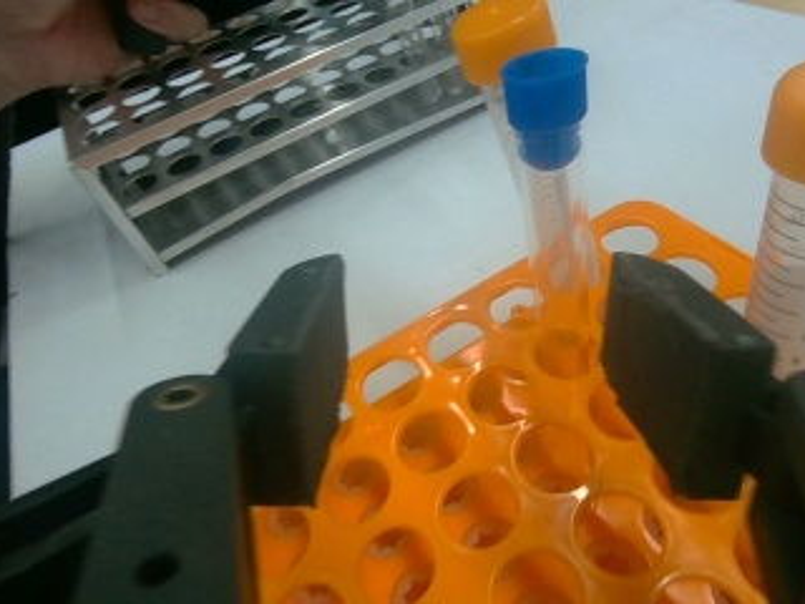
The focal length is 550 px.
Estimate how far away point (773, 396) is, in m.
0.076
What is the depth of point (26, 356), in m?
0.269
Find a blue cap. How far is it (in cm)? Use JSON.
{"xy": [542, 76], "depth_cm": 10.4}
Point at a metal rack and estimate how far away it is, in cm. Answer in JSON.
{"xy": [202, 159], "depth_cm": 27.9}
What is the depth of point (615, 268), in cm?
10.1
